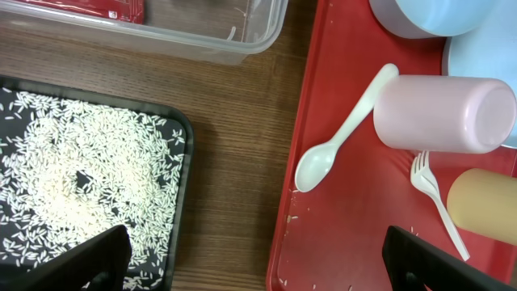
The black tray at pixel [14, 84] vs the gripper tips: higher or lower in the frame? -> The black tray at pixel [14, 84] is higher in the frame.
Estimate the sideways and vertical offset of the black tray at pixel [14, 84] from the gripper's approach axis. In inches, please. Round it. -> Go 8 inches left and 1 inch up.
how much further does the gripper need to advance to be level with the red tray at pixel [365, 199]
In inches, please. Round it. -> I'd say 6 inches.
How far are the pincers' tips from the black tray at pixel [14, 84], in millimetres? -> It measures 244 millimetres.
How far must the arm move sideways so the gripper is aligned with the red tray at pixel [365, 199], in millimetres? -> 116 millimetres right or so.
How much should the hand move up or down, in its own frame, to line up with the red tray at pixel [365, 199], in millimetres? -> Move the gripper 103 millimetres down.
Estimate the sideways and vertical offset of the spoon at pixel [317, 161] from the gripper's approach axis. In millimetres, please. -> It's 58 millimetres right and 56 millimetres down.
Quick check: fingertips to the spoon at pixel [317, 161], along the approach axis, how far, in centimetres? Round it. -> 16 centimetres along the approach axis.
